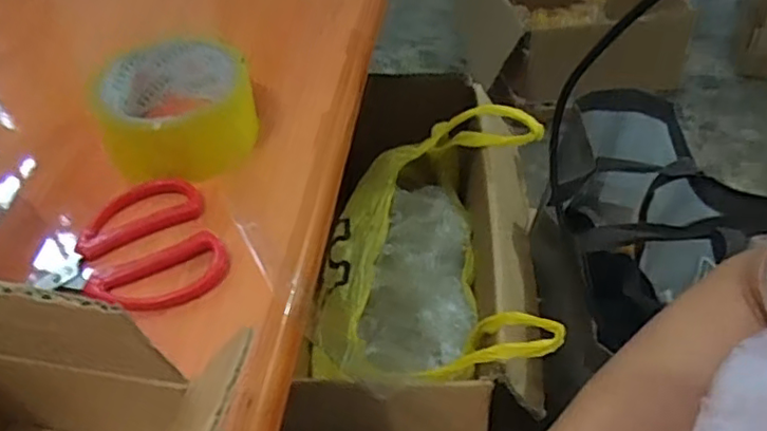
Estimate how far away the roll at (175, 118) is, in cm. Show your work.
Edges: (93, 109), (256, 109)
Physical size ≈ 10.2 cm
Apparent size = 256 − 93 = 163 px
Focal length ≈ 650 px
Distance from the camera = focal length × physical size ÷ apparent size = 650 × 10.2 ÷ 163 = 40.7 cm
